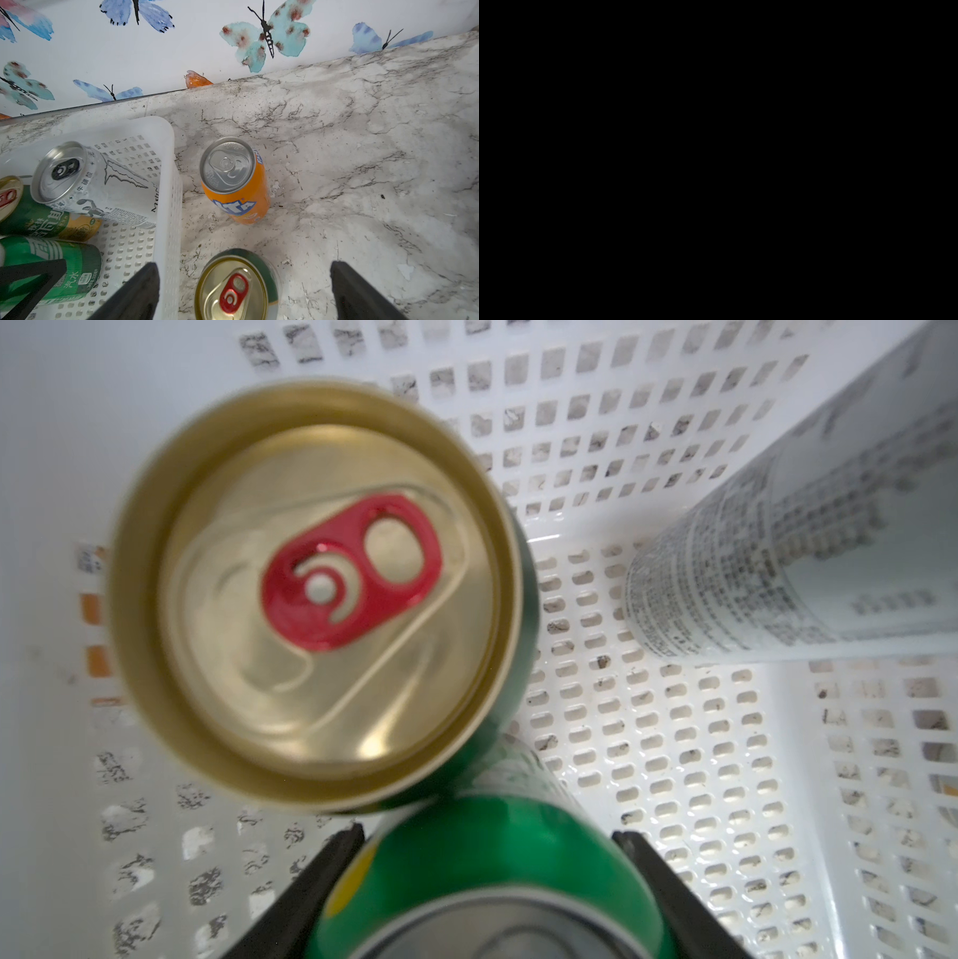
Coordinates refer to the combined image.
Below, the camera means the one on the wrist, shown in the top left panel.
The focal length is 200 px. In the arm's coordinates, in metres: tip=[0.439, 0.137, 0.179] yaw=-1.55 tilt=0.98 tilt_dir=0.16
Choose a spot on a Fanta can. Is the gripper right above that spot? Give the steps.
Fanta can: at (235, 182)
Where the gripper would land: (256, 277)
Offset right in the picture: about -0.017 m
Offset up in the picture: about 0.068 m
Picture right, in the arm's axes = (cos(yaw), sin(yaw)) = (cos(-1.55), sin(-1.55)) = (0.021, -1.000)
Picture up, in the arm's axes = (-sin(yaw), cos(yaw)) = (1.000, 0.021)
Move = offset right * picture right + offset up * picture up = -0.017 * (0.021, -1.000) + 0.068 * (1.000, 0.021) = (0.068, 0.018) m
Goal = tip + move = (0.439, 0.137) + (0.068, 0.018) = (0.507, 0.155) m
Distance to move = sqrt(0.068^2 + 0.018^2) = 0.070 m
Lined up (within 0.02 m)? 0.070 >= 0.02, so no
